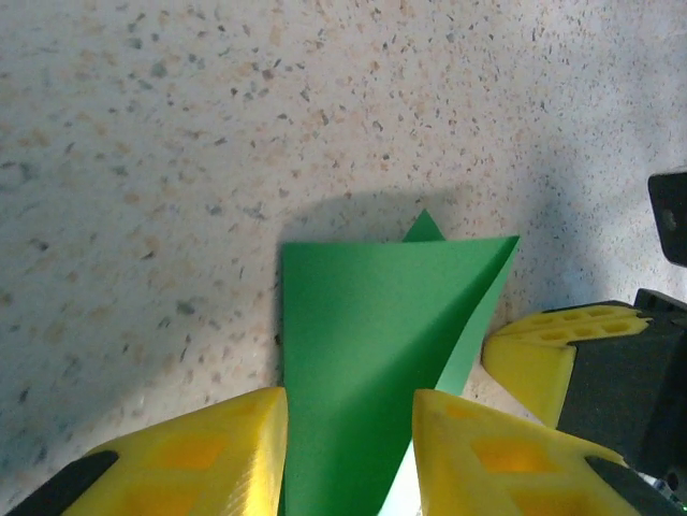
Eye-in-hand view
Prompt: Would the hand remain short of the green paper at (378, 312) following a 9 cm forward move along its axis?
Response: No

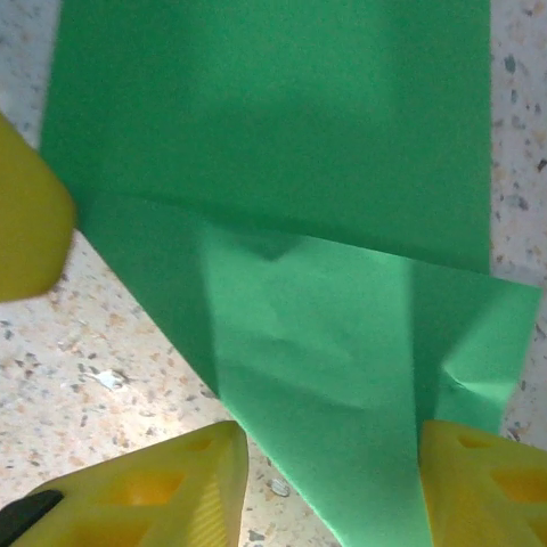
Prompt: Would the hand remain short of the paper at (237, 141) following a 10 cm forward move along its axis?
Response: No

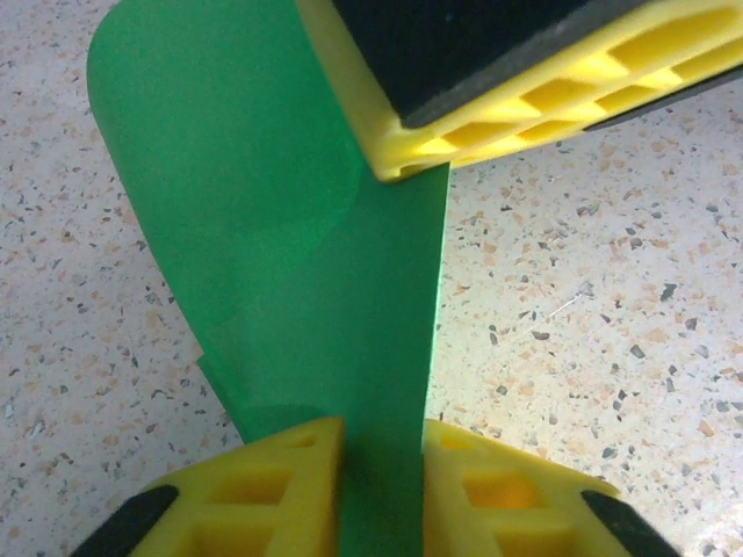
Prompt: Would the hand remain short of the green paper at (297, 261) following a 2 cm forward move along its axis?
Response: Yes

